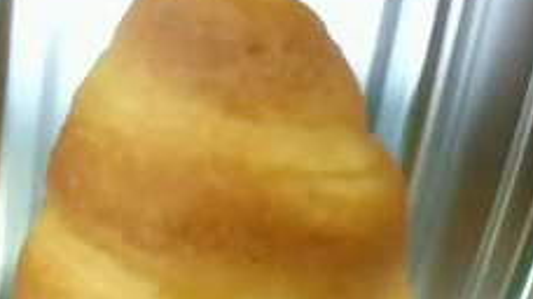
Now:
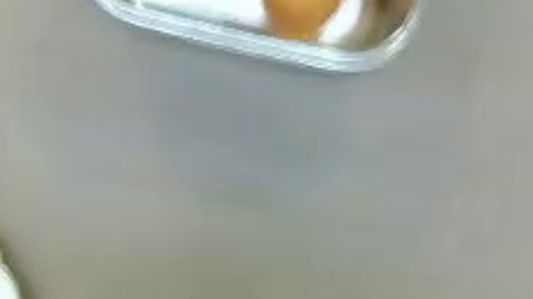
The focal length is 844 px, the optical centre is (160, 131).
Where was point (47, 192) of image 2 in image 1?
out of view
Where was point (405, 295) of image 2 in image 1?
out of view
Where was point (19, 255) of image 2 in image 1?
out of view
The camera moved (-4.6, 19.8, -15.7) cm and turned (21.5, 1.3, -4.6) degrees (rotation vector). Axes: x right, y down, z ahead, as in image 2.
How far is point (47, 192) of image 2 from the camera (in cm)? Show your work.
In image 1: out of view, so can't triangulate
Depth by eye ≈ 34.7 cm
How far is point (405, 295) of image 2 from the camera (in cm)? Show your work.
In image 1: out of view, so can't triangulate
Depth by eye ≈ 34.2 cm
